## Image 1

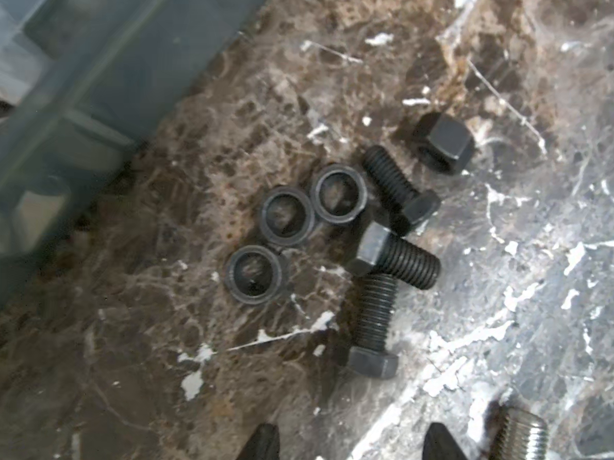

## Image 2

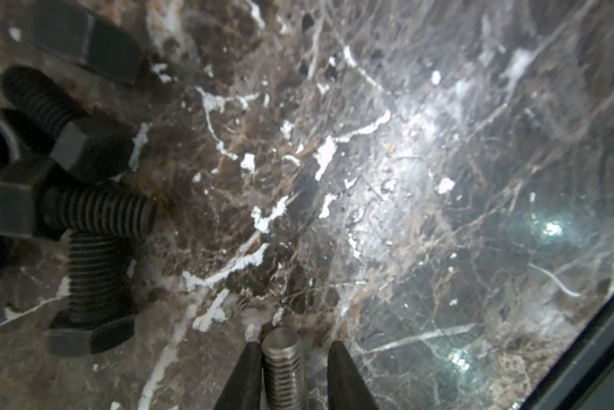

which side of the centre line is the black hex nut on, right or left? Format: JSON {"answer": "left"}
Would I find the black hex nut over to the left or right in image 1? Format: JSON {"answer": "right"}
